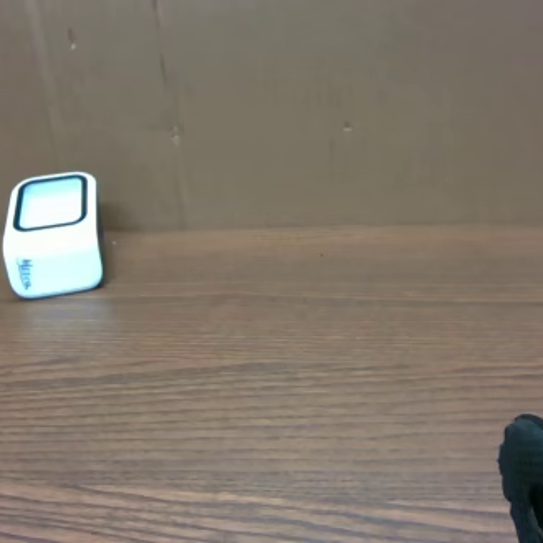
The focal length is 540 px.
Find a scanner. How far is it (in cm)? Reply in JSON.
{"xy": [53, 235], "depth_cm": 51.6}
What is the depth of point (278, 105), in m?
0.582
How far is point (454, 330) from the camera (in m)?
0.429
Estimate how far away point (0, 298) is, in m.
0.536
